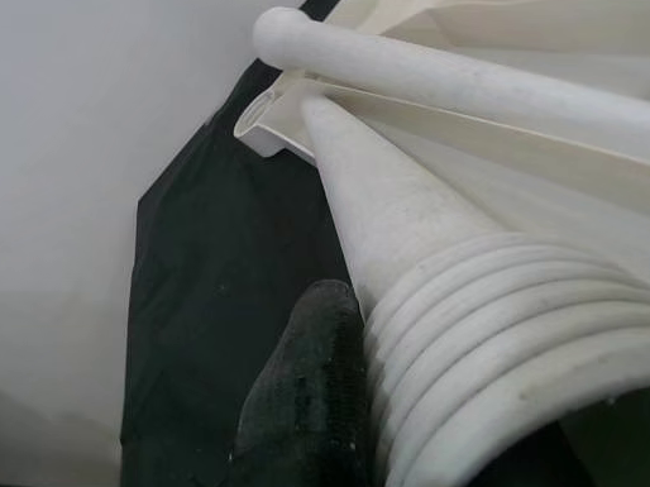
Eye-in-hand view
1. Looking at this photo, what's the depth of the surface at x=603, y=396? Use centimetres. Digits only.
6.3
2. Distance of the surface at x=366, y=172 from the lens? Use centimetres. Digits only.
13.1
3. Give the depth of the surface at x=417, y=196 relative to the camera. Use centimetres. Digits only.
10.8
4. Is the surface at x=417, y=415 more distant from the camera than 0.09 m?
no
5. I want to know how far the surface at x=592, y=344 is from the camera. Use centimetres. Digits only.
6.5
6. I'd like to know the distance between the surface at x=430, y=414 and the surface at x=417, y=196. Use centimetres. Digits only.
5.7
